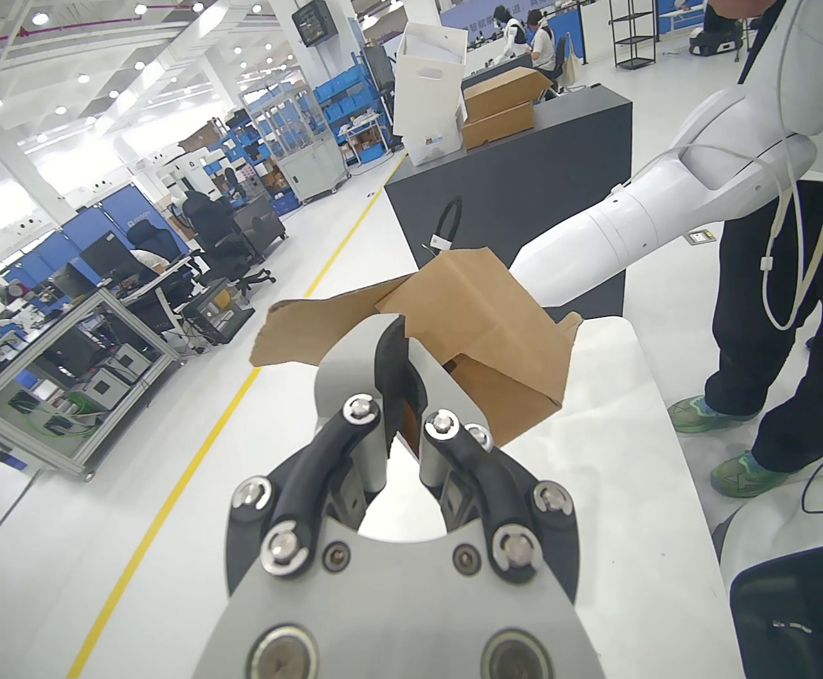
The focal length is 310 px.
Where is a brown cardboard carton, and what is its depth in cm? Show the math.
Position in the image: (518, 85)
Edge pixels: (465, 105), (545, 76)
Apparent size = √((545 − 465)² + (105 − 76)²) = 85 px
Real size ≈ 22.3 cm
Depth = focal length × real size / apparent size = 310 × 22.3 / 85 = 81.3 cm
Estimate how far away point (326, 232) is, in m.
3.94
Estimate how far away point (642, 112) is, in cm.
295.2
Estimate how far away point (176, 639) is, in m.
1.09
